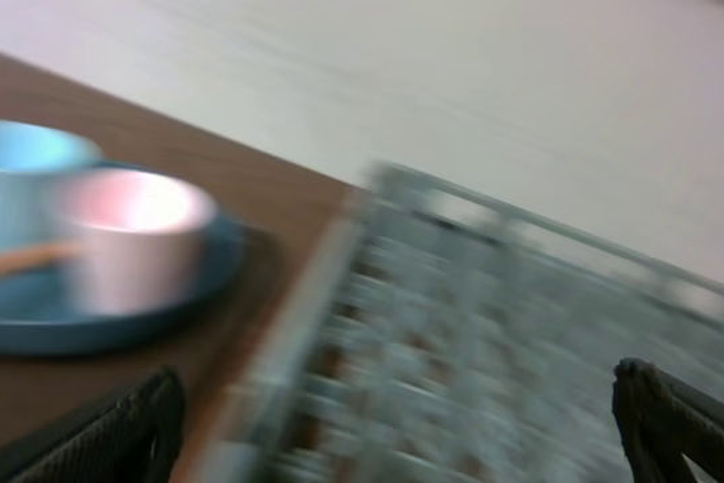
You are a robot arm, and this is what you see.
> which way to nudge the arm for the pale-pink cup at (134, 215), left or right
left
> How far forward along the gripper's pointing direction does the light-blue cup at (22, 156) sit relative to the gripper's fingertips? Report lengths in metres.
approx. 0.220 metres
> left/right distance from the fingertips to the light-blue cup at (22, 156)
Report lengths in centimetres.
left 25.4 centimetres
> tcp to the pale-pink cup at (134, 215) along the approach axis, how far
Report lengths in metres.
approx. 0.204 metres
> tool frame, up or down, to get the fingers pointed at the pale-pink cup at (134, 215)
down
